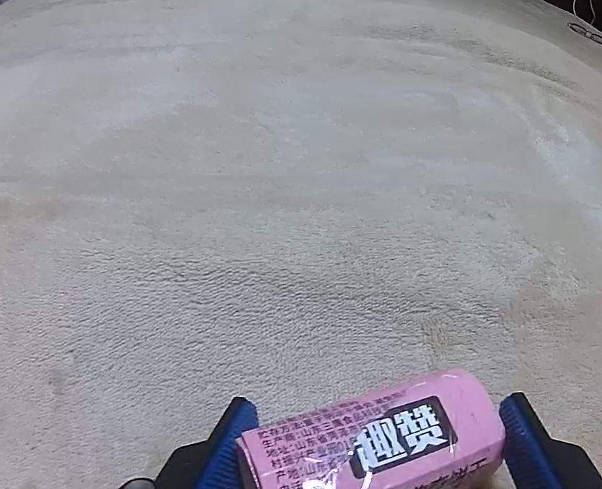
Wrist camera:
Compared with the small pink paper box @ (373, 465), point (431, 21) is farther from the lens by 300 millimeters.
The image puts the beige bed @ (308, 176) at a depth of 190 millimeters.
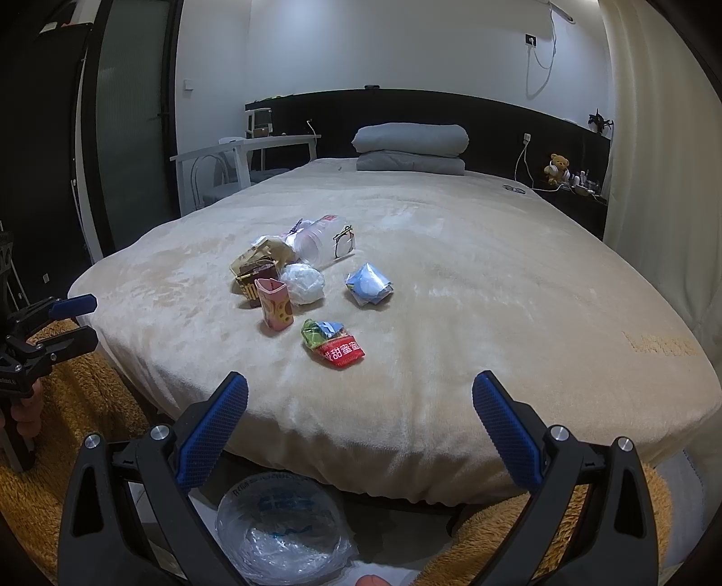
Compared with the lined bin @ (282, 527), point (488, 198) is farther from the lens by 532 millimeters.
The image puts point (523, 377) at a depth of 253 millimeters.
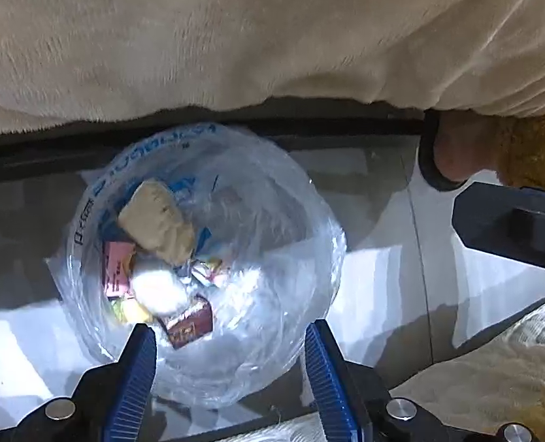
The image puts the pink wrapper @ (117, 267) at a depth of 420 millimeters.
